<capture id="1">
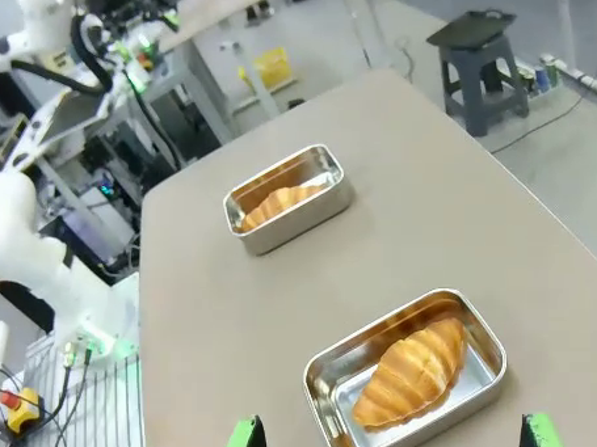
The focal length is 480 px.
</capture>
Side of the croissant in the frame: right.
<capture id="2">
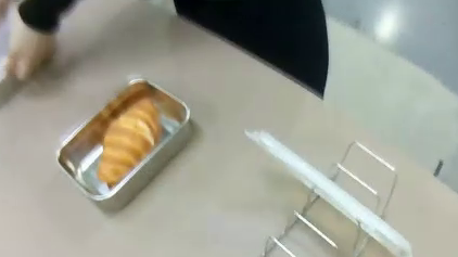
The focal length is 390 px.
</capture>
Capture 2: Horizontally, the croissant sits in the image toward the left.
